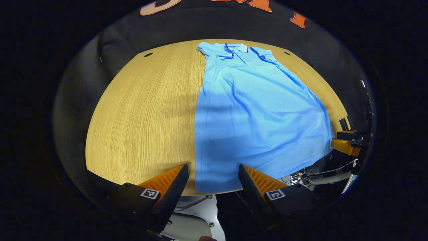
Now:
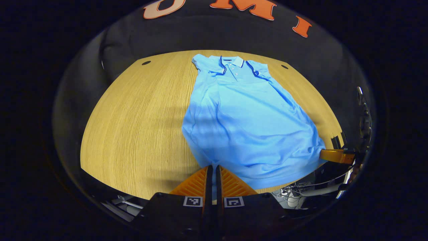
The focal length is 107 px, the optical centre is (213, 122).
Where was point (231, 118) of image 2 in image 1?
[248, 94]
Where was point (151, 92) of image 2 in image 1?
[160, 78]
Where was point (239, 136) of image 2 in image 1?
[259, 112]
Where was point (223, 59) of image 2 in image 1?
[228, 45]
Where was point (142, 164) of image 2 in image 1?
[157, 151]
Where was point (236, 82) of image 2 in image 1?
[245, 65]
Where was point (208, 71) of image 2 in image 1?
[217, 55]
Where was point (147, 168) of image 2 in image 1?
[164, 154]
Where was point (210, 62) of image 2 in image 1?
[215, 48]
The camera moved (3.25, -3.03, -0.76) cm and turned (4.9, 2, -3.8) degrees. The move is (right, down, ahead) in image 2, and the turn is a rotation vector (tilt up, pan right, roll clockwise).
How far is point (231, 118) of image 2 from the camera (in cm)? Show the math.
In image 1: (248, 94)
Lens distortion: too large to triangulate
Estimated depth ≈ 22.5 cm
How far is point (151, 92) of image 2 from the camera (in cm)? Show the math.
In image 1: (160, 78)
Lens distortion: too large to triangulate
Estimated depth ≈ 28.0 cm
